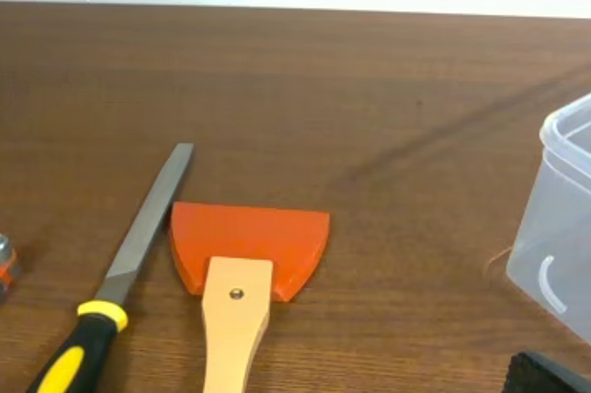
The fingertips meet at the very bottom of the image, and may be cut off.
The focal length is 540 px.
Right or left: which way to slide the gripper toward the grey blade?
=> Left.
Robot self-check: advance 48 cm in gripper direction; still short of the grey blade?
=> Nope.
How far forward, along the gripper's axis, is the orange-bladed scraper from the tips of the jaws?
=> 19.3 cm.
